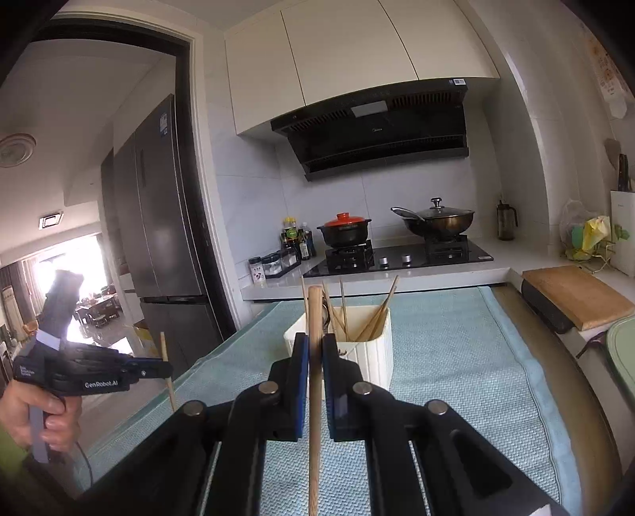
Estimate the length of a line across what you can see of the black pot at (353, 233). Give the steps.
Real size ≈ 19.9 cm
Opposite edges: (323, 238), (367, 231)
Apparent size = √((367 - 323)² + (238 - 231)²) = 45 px
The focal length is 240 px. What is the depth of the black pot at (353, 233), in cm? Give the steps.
Distance = focal length × real size / apparent size = 240 × 19.9 / 45 = 106.1 cm
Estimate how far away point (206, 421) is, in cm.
6.3
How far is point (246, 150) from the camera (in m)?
1.103
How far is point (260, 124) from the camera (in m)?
0.971
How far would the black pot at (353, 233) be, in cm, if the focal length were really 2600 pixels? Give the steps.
Distance = focal length × real size / apparent size = 2600 × 19.9 / 45 = 1149.8 cm
